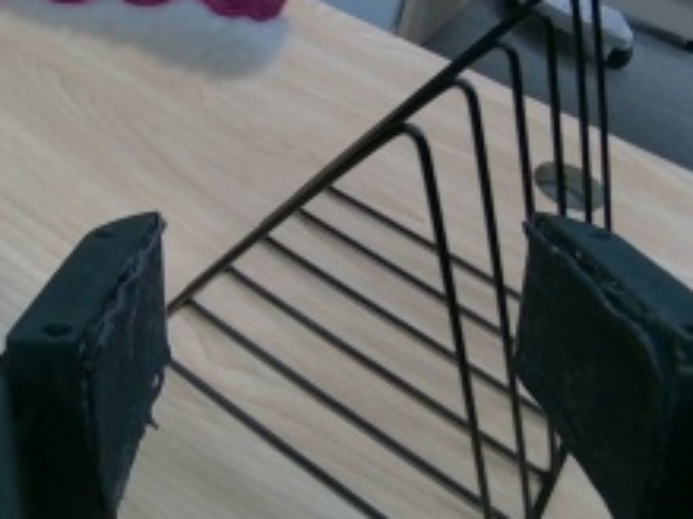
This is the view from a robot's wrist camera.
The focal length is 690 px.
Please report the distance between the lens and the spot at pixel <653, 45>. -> Approximately 201.0 cm
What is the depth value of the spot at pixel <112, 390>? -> Approximately 7.5 cm
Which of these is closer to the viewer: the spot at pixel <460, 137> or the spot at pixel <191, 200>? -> The spot at pixel <191, 200>
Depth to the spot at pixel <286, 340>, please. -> Approximately 34.1 cm
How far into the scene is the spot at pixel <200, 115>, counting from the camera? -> Approximately 44.7 cm
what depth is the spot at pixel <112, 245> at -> Approximately 8.8 cm
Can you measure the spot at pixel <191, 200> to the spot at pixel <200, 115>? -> Approximately 8.4 cm
